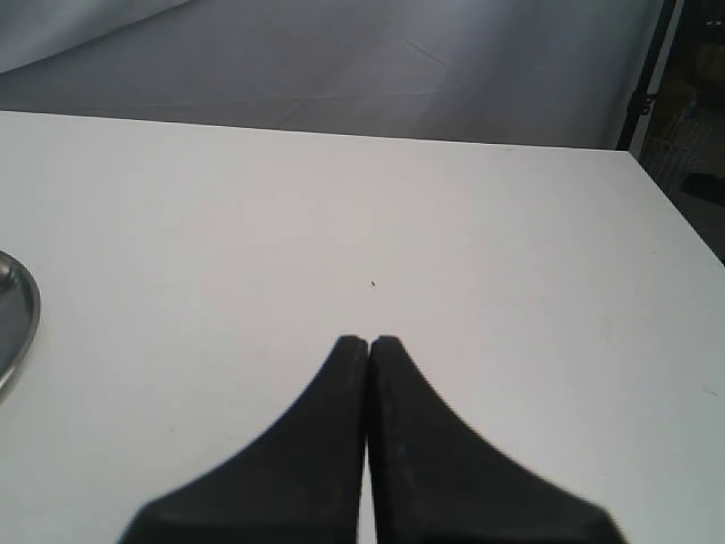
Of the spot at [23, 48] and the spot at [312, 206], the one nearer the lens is the spot at [312, 206].
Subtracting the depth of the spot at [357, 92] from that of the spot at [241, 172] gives -355 mm.
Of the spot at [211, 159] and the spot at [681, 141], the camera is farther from the spot at [681, 141].
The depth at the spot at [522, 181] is 576 mm.
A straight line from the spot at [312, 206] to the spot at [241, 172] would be 88 mm long.
